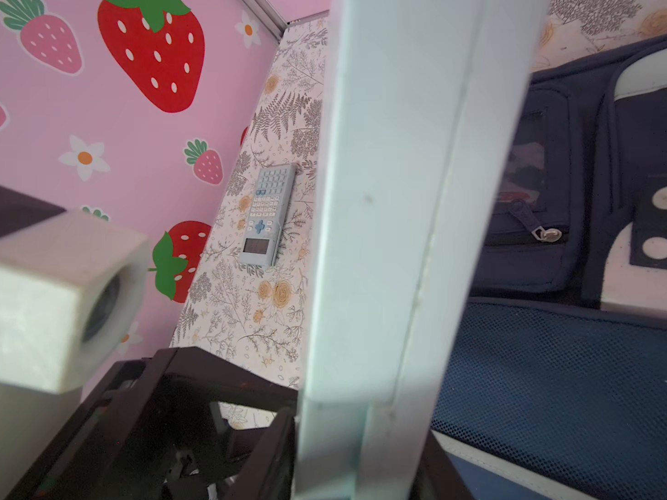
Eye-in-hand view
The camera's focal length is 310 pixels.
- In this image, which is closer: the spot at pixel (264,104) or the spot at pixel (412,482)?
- the spot at pixel (412,482)
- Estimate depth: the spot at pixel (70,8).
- approximately 47.2cm
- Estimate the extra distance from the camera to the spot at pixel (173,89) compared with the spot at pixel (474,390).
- approximately 37.6cm
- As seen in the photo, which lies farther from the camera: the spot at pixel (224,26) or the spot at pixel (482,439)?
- the spot at pixel (224,26)
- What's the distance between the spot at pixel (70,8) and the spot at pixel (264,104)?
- approximately 30.0cm
